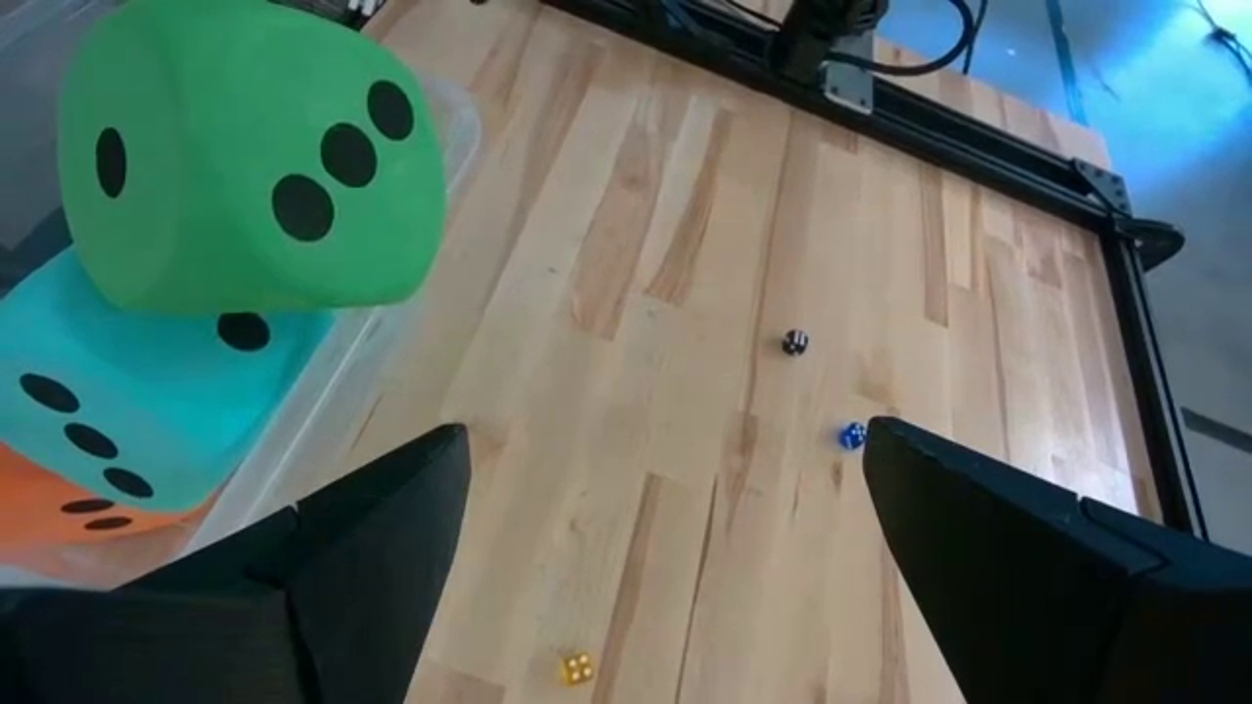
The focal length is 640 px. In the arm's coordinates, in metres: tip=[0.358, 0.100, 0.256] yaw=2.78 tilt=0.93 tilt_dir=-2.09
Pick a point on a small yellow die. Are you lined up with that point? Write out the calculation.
Small yellow die: pixel (576, 665)
Where the gripper would land if lowered vertically: (534, 649)
Gap right in the image ≈ 0.022 m
Gap up in the image ≈ -0.007 m
Image right, in the arm's axes = (cos(yaw), sin(yaw)) = (cos(2.78), sin(2.78)) = (-0.935, 0.354)
Image up, in the arm's axes = (-sin(yaw), cos(yaw)) = (-0.354, -0.935)
Move = gap right × image right + gap up × image up = 0.022 × (-0.935, 0.354) + (-0.007) × (-0.354, -0.935) = (-0.018, 0.014) m
Target = tip + move = (0.358, 0.100) + (-0.018, 0.014) = (0.340, 0.114) m
Distance to move = √((-0.018)² + 0.014²) = 0.023 m
Lined up (within 0.02 m)? 0.023 ≥ 0.02, so no
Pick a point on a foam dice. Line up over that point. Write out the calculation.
Foam dice: pixel (249, 157)
Where the gripper would land if lowered vertically: (534, 649)
Gap right in the image ≈ -0.095 m
Gap up in the image ≈ 0.073 m
Image right, in the arm's axes = (cos(yaw), sin(yaw)) = (cos(2.78), sin(2.78)) = (-0.935, 0.354)
Image up, in the arm's axes = (-sin(yaw), cos(yaw)) = (-0.354, -0.935)
Move = gap right × image right + gap up × image up = -0.095 × (-0.935, 0.354) + 0.073 × (-0.354, -0.935) = (0.063, -0.102) m
Target = tip + move = (0.358, 0.100) + (0.063, -0.102) = (0.421, -0.002) m
Distance to move = √(0.063² + (-0.102)²) = 0.120 m
Lined up to begin with (within 0.02 m)? 0.120 ≥ 0.02, so no
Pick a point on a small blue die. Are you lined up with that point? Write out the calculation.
Small blue die: pixel (846, 442)
Where the gripper would land if lowered vertically: (534, 649)
Gap right in the image ≈ 0.205 m
Gap up in the image ≈ 0.136 m
Image right, in the arm's axes = (cos(yaw), sin(yaw)) = (cos(2.78), sin(2.78)) = (-0.935, 0.354)
Image up, in the arm's axes = (-sin(yaw), cos(yaw)) = (-0.354, -0.935)
Move = gap right × image right + gap up × image up = 0.205 × (-0.935, 0.354) + 0.136 × (-0.354, -0.935) = (-0.240, -0.055) m
Target = tip + move = (0.358, 0.100) + (-0.240, -0.055) = (0.118, 0.045) m
Distance to move = √((-0.240)² + (-0.055)²) = 0.246 m
Lined up (within 0.02 m)? 0.246 ≥ 0.02, so no
